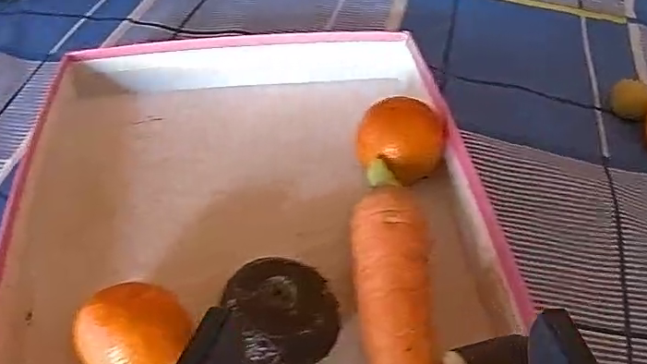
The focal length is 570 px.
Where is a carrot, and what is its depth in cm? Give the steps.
Location: (387, 230)
Edge pixels: (361, 329), (430, 318)
Size in pixels = sqrt((430 - 361)^2 + (329 - 318)^2) = 70 px
Actual size ≈ 2.4 cm
Depth = focal length * actual size / size in pixels = 570 * 2.4 / 70 = 19.5 cm
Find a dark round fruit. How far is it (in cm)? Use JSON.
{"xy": [284, 305], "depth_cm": 18.4}
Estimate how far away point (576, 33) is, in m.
0.38
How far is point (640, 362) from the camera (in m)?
0.20
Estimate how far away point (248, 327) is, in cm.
17.6
